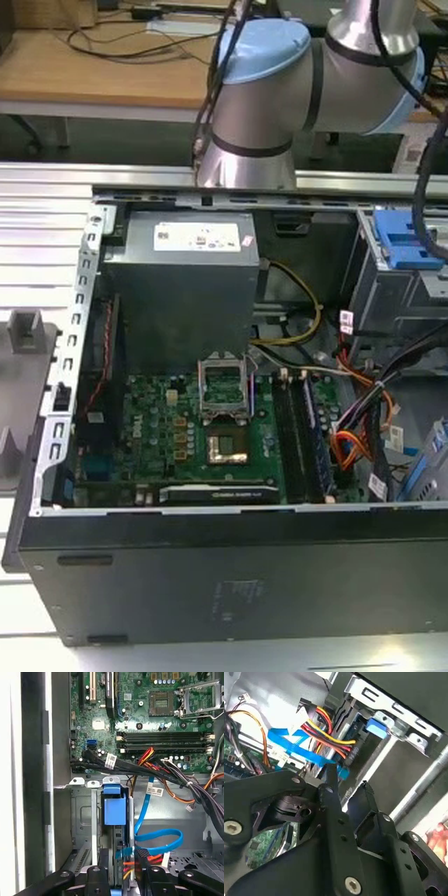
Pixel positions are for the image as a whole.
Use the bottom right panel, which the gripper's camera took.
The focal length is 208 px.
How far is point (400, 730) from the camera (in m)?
0.169
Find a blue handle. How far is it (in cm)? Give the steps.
Location: (379, 727)
Endpoints: (367, 723), (387, 734)
Span in the image = sqrt((387 - 367)**2 + (734 - 723)**2) = 23 px
True span ~ 1.8 cm
Depth = focal length * true span / span in the image = 208 * 1.8 / 23 = 16.3 cm
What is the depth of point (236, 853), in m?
0.065
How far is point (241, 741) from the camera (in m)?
0.310
